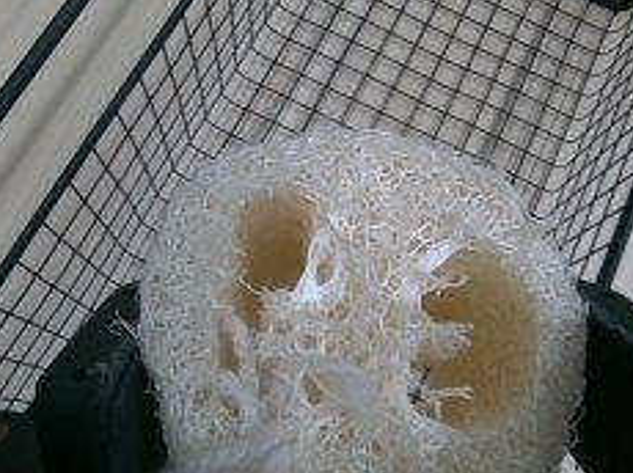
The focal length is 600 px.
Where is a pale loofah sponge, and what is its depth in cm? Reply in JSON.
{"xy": [359, 361], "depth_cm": 6.7}
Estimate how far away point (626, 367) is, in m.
0.073
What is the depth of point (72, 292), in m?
0.232
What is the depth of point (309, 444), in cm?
6.3
